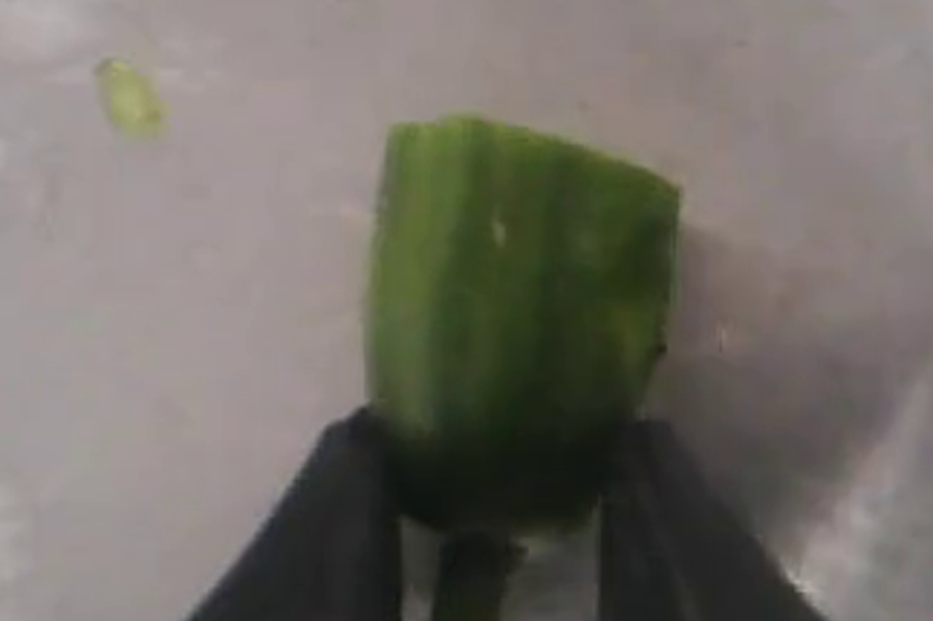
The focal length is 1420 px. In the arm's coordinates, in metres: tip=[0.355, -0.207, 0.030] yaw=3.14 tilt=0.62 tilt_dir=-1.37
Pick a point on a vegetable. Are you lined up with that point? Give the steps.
Vegetable: pixel (521, 304)
Where the gripper would land if lowered vertically: (512, 526)
Offset right in the picture ≈ 0.003 m
Offset up in the picture ≈ 0.017 m
Picture right, in the arm's axes = (cos(yaw), sin(yaw)) = (cos(3.14), sin(3.14)) = (-1.000, 0.002)
Picture up, in the arm's axes = (-sin(yaw), cos(yaw)) = (-0.002, -1.000)
Move = offset right × picture right + offset up × picture up = 0.003 × (-1.000, 0.002) + 0.017 × (-0.002, -1.000) = (-0.003, -0.017) m
Target = tip + move = (0.355, -0.207) + (-0.003, -0.017) = (0.352, -0.224) m
Distance to move = √((-0.003)² + (-0.017)²) = 0.017 m
Lined up (within 0.02 m)? 0.017 < 0.02, so yes
